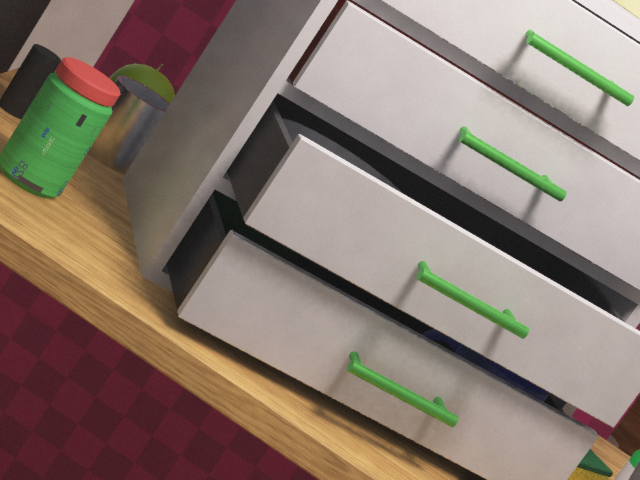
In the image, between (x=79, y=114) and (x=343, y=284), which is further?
(x=343, y=284)

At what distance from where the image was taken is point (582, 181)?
1.655 meters

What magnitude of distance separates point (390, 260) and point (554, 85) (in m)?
0.219

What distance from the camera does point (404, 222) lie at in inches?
60.60

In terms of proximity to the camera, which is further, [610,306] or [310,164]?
[610,306]

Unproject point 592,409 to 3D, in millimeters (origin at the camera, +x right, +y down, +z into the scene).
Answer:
(238, 148, 1635)

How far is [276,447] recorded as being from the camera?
60.72 inches

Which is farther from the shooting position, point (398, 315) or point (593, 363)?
point (398, 315)

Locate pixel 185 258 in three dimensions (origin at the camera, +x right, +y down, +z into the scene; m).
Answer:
(-0.116, 0.016, 1.619)

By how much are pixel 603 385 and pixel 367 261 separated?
24.8 cm

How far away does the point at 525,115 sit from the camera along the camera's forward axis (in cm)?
162.3

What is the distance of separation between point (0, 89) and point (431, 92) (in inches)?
19.91

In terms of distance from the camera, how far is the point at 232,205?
1.795 metres

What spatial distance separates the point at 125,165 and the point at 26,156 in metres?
0.244

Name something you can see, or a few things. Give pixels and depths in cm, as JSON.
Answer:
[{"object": "cylinder", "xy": [28, 80], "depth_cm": 181.9}]

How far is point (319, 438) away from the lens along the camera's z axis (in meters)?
1.538

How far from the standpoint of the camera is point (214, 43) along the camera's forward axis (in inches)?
71.10

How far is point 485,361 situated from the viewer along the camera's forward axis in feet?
5.441
